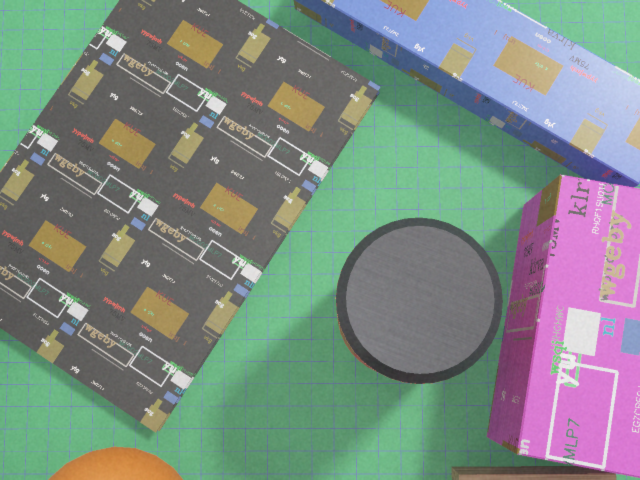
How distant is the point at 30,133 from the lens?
1.516 feet

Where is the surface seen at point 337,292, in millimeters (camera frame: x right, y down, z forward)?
(7, 21, 338)

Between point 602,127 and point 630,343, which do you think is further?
point 602,127

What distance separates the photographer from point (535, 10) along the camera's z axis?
1.556ft

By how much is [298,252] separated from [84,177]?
122mm

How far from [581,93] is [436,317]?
168 millimetres

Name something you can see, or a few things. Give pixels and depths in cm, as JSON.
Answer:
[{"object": "can", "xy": [418, 301], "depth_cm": 33.3}]

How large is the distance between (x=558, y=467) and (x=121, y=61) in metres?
0.317

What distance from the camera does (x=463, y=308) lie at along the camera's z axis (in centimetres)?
33.2

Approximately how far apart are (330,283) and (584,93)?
6.43 inches

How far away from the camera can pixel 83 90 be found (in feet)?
1.524

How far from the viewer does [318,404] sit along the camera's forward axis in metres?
0.448

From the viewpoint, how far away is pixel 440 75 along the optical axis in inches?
17.42

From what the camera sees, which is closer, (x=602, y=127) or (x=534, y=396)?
(x=534, y=396)

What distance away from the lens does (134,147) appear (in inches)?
18.09

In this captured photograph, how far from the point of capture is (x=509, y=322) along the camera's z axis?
43.7 cm

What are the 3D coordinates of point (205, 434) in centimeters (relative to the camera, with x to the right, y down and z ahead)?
(-6.0, 10.3, 44.8)
